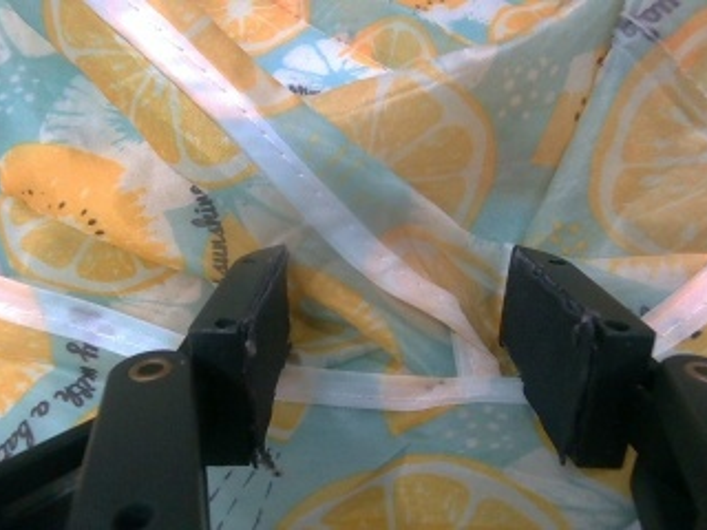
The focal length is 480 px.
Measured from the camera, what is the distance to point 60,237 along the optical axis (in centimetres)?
12.1

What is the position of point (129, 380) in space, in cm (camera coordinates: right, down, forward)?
(-3.1, 1.6, 6.7)

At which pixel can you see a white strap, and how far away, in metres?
(389, 389), 0.117 metres

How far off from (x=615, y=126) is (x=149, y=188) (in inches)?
5.12

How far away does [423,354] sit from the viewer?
109mm

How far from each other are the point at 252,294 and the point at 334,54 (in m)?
0.110

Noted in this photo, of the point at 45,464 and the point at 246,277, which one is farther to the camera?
the point at 246,277

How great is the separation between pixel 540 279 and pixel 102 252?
0.105m

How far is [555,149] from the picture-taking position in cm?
12.8

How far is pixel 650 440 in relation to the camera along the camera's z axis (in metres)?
0.070

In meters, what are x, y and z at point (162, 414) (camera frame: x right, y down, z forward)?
(-0.023, 0.018, 0.058)

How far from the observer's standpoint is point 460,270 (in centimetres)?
12.0

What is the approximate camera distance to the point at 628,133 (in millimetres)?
130

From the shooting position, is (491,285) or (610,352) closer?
(610,352)

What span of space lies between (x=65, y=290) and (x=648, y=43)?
0.180 metres

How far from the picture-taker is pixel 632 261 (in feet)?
0.393

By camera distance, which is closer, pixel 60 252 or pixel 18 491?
pixel 18 491

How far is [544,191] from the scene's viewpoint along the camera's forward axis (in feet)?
0.420
